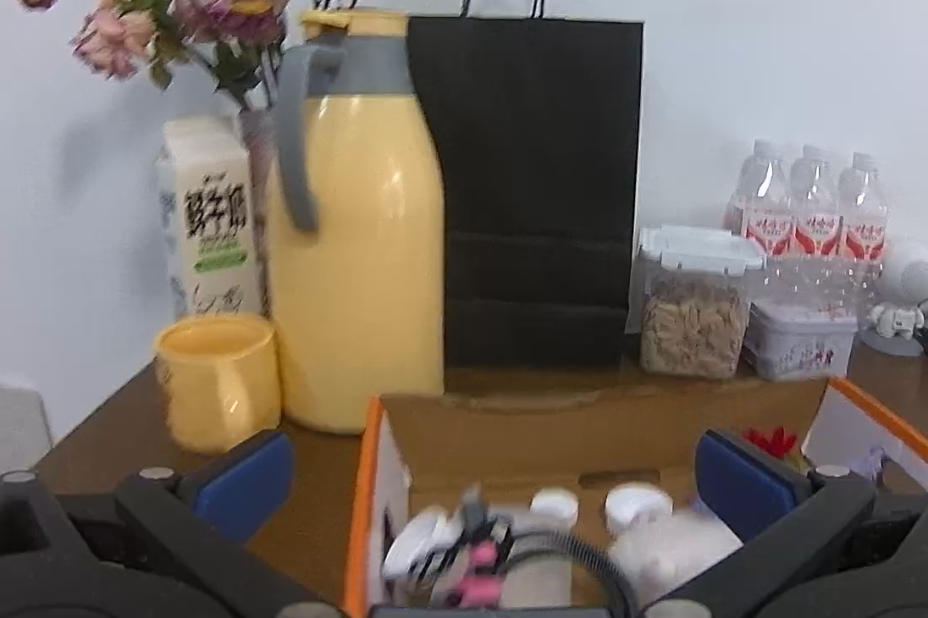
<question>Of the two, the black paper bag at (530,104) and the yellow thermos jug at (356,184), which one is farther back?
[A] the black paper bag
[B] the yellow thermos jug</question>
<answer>A</answer>
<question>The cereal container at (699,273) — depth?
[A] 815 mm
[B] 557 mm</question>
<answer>B</answer>
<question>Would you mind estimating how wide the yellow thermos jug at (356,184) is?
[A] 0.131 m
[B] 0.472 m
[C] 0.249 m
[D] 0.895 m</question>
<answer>A</answer>
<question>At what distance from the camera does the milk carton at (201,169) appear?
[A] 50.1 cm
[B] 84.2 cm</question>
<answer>A</answer>
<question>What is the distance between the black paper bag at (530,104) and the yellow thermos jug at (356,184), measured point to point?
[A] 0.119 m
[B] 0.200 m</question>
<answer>B</answer>
